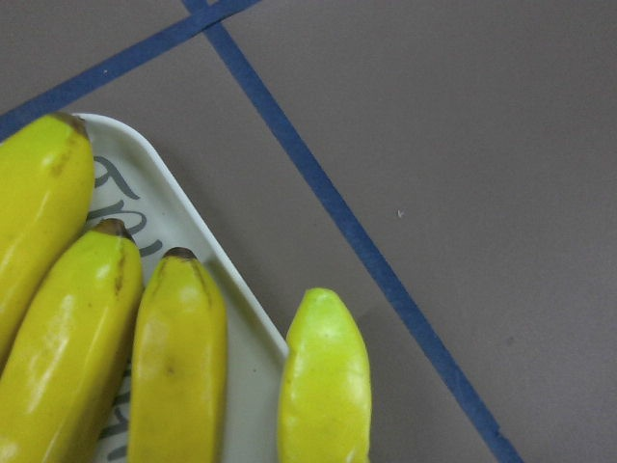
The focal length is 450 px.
Question: The surface at column 171, row 326 or the surface at column 483, row 133: which one is farther away from the camera? Answer in JSON.
Answer: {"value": "surface at column 483, row 133"}

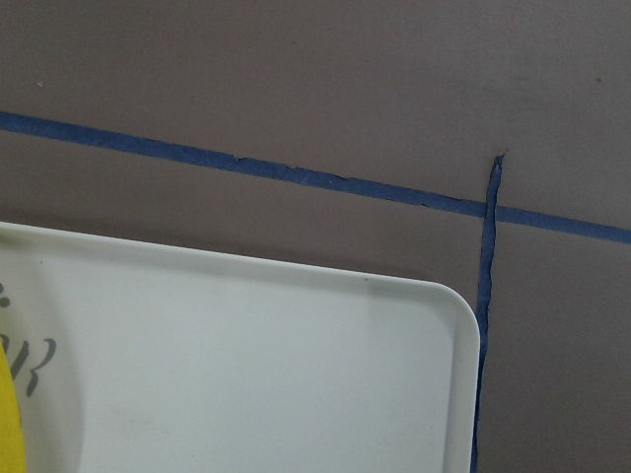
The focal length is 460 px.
Question: The surface at column 504, row 123 or the surface at column 95, row 147: which one is farther away from the camera? Answer in JSON.
Answer: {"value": "surface at column 504, row 123"}

